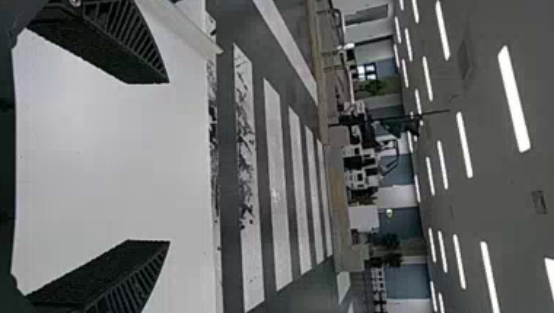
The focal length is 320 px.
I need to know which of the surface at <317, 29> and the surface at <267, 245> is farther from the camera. The surface at <317, 29> is further away.
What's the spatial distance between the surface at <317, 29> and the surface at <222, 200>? Approximately 5.96 m.
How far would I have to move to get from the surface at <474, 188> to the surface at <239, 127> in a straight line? Somewhere around 4.93 m.
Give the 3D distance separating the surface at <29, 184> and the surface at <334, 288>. Around 6.32 m.
